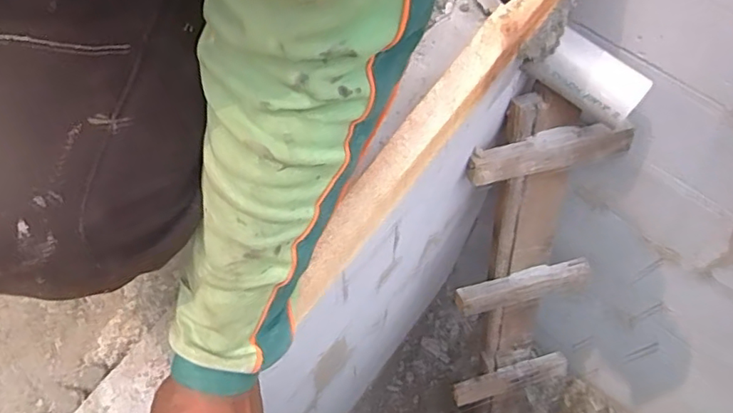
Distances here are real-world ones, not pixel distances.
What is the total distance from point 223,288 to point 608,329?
151.8 centimetres

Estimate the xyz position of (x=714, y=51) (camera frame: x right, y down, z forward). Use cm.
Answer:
(49.9, -22.1, 80.8)

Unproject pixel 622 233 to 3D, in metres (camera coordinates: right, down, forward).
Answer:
(0.573, 0.062, 1.247)

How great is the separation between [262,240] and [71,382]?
0.983 ft

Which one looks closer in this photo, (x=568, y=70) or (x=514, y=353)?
(x=568, y=70)

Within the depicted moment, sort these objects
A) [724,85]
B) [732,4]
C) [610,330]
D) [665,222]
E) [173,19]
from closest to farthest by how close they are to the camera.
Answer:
1. [173,19]
2. [732,4]
3. [724,85]
4. [665,222]
5. [610,330]

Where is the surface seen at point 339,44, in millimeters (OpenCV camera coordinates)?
(-12, -73, 253)

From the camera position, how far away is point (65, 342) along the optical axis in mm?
512

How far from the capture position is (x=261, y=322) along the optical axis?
1.244 feet

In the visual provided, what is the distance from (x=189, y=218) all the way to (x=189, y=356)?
97mm

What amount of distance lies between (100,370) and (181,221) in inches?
10.17

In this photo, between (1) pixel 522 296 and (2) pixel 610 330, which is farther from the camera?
(2) pixel 610 330

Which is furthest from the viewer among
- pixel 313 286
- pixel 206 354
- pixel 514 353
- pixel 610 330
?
pixel 610 330

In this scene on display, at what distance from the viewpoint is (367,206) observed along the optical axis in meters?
0.501

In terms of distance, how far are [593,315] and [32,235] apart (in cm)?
155.1

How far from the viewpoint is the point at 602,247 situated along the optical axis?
1.315 meters

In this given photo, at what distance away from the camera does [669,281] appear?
1267 mm

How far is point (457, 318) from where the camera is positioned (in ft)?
6.695

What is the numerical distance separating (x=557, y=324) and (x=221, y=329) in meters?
1.451

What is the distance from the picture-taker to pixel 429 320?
6.729ft

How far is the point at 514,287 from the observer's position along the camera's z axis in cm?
119.5

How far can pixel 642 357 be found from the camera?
5.200 ft

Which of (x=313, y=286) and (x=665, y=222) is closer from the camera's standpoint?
(x=313, y=286)
